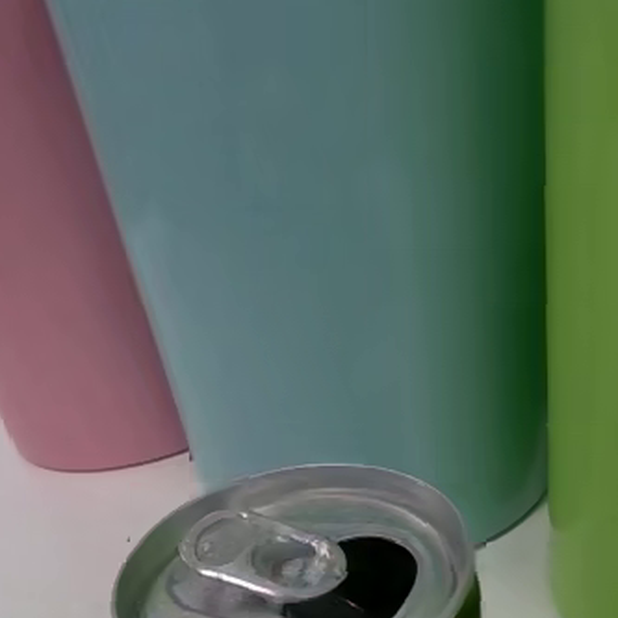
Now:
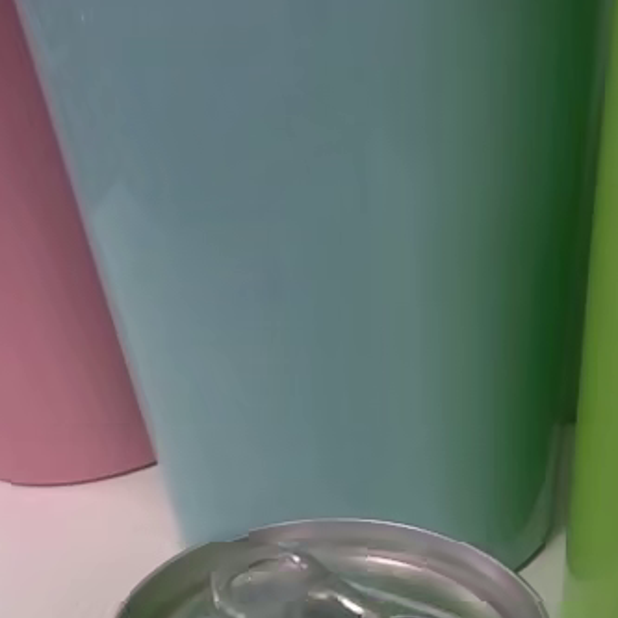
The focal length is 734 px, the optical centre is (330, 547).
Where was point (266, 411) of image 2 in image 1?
[285, 389]
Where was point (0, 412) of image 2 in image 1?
[56, 407]
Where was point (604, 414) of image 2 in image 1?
[565, 378]
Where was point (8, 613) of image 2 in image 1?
[64, 579]
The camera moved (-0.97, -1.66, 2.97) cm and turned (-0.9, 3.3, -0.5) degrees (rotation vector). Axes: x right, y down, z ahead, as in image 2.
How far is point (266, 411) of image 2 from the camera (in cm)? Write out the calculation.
Match in image 1: (285, 389)
Lens distortion: small
With the camera's turn undone = (285, 389) rotated by (0.9, -3.3, 0.5) degrees = (244, 375)
Disparity in y = 375 - 411 = -36 px
Pixels from centre = 375 - 547 = -172 px
Depth = (focal length * move down - pixels from centre * move ahead) / disparity = (734 * (-1.66) - (-172) * 2.97) / (-36) = (-1218.44 - (-510.84)) / (-36) = -707.6 / (-36) = 19.7 cm
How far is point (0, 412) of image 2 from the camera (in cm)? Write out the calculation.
Match in image 1: (56, 407)
Lens distortion: small
With the camera's turn undone = (56, 407) rotated by (0.9, -3.3, 0.5) degrees = (7, 389)
Disparity in y = 389 - 412 = -23 px
Pixels from centre = 389 - 547 = -158 px
Depth = (focal length * move down - pixels from centre * move ahead) / disparity = (734 * (-1.66) - (-158) * 2.97) / (-23) = (-1218.44 - (-469.26)) / (-23) = -749.18 / (-23) = 32.6 cm
